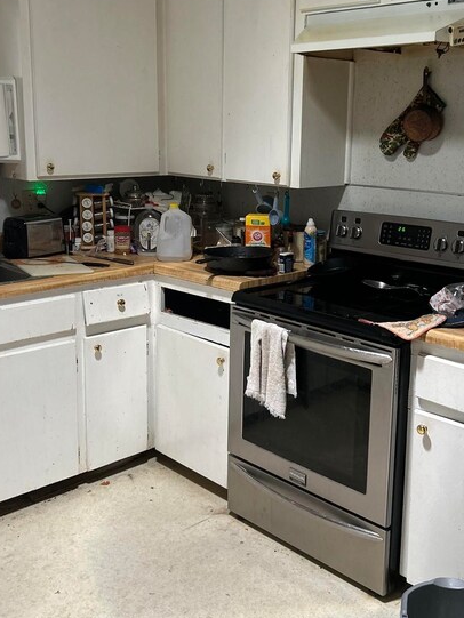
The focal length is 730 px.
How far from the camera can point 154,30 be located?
3271mm

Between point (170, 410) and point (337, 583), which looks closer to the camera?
point (337, 583)

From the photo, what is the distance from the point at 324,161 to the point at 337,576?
156 centimetres

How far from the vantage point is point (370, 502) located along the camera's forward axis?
90.8 inches

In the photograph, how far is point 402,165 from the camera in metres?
2.83

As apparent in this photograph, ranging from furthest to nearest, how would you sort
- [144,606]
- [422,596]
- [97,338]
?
[97,338]
[144,606]
[422,596]

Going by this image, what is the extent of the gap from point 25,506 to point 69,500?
165 mm

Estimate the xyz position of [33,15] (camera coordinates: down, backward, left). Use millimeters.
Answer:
(-1175, -2888, 793)

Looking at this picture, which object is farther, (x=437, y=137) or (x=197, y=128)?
(x=197, y=128)

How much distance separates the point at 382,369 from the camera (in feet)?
7.14

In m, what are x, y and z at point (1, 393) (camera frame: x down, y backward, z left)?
(0.31, -2.71, 0.84)

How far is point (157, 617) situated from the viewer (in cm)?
232

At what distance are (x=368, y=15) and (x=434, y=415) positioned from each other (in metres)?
1.38

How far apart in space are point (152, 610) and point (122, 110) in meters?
2.04

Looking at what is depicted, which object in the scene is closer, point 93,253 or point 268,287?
point 268,287

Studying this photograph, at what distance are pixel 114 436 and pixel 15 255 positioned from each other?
2.90ft

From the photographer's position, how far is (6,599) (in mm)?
2412

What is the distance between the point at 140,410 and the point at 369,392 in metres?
1.25

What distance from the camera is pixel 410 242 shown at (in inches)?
108

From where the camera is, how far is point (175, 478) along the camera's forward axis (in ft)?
10.4

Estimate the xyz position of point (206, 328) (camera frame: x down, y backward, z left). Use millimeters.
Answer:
(74, -2849, 99)

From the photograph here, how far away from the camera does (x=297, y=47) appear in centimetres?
263

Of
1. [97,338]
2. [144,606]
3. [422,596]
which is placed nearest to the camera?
[422,596]
